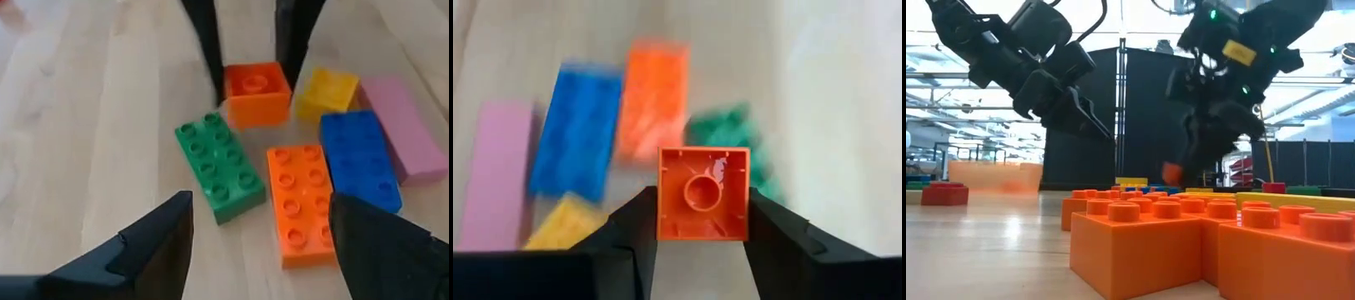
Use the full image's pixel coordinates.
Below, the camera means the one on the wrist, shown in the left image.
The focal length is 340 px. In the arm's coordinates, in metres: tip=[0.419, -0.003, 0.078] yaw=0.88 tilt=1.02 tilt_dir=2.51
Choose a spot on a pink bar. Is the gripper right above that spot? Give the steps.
Pink bar: pixel (404, 128)
Where the gripper would land: (269, 290)
Error right in the image ~ 0.087 m
Error up in the image ~ 0.083 m
Image right, in the arm's axes = (cos(yaw), sin(yaw)) = (cos(0.88), sin(0.88)) = (0.637, 0.771)
Image up, in the arm's axes = (-sin(yaw), cos(yaw)) = (-0.771, 0.637)
Move = error right * image right + error up * image up = 0.087 * (0.637, 0.771) + 0.083 * (-0.771, 0.637) = (-0.009, 0.120) m
New position = tip + move = (0.419, -0.003) + (-0.009, 0.120) = (0.410, 0.117) m
Length of the move = sqrt((-0.009)**2 + 0.120**2) = 0.120 m
Lined up (within 0.02 m)? 0.120 >= 0.02, so no
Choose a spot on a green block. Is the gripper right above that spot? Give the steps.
Green block: pixel (219, 166)
Where the gripper would land: (269, 290)
Error right in the image ~ -0.023 m
Error up in the image ~ 0.062 m
Image right, in the arm's axes = (cos(yaw), sin(yaw)) = (cos(0.88), sin(0.88)) = (0.637, 0.771)
Image up, in the arm's axes = (-sin(yaw), cos(yaw)) = (-0.771, 0.637)
Move = error right * image right + error up * image up = -0.023 * (0.637, 0.771) + 0.062 * (-0.771, 0.637) = (-0.062, 0.022) m
New position = tip + move = (0.419, -0.003) + (-0.062, 0.022) = (0.357, 0.019) m
Length of the move = sqrt((-0.062)**2 + 0.022**2) = 0.066 m
Lined up (within 0.02 m)? 0.066 >= 0.02, so no
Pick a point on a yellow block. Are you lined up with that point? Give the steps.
Yellow block: pixel (326, 93)
Where the gripper would land: (269, 290)
Error right in the image ~ 0.045 m
Error up in the image ~ 0.111 m
Image right, in the arm's axes = (cos(yaw), sin(yaw)) = (cos(0.88), sin(0.88)) = (0.637, 0.771)
Image up, in the arm's axes = (-sin(yaw), cos(yaw)) = (-0.771, 0.637)
Move = error right * image right + error up * image up = 0.045 * (0.637, 0.771) + 0.111 * (-0.771, 0.637) = (-0.057, 0.105) m
New position = tip + move = (0.419, -0.003) + (-0.057, 0.105) = (0.362, 0.102) m
Length of the move = sqrt((-0.057)**2 + 0.105**2) = 0.119 m
Lined up (within 0.02 m)? 0.119 >= 0.02, so no
